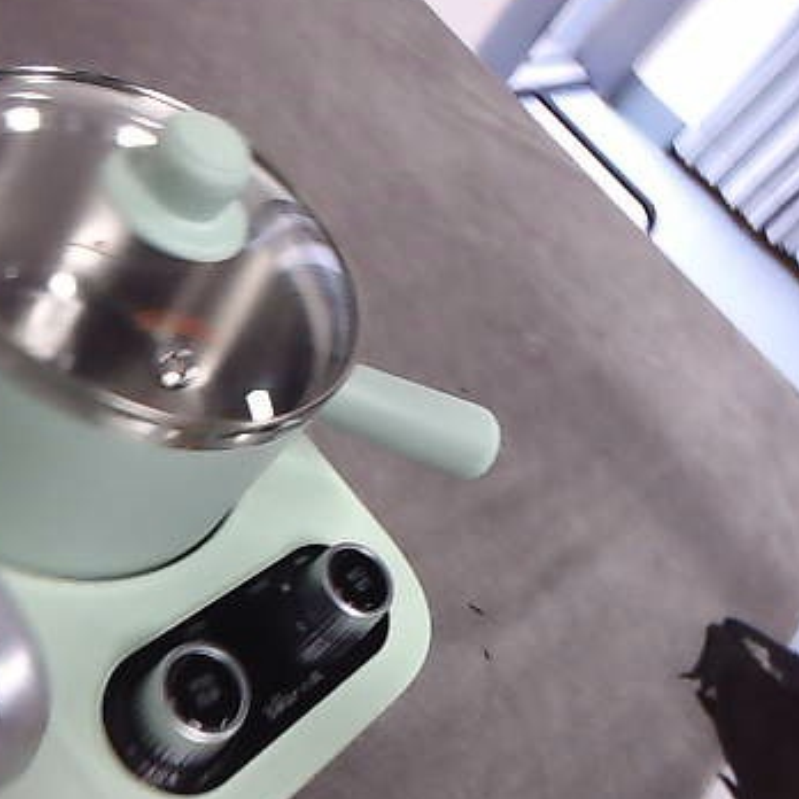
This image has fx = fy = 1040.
Q1. Left or right: where is the lid relative to the jaws?
A1. The lid? left.

Q2. Find how much the lid is above or below the end effector axis, per the wrist camera. Report lengths in mm.
A2. Target offset 7 millimeters up.

Q3. remaining fingertip advance to the lid, in mm?
A3. Roughly 211 millimeters ahead of the tips.

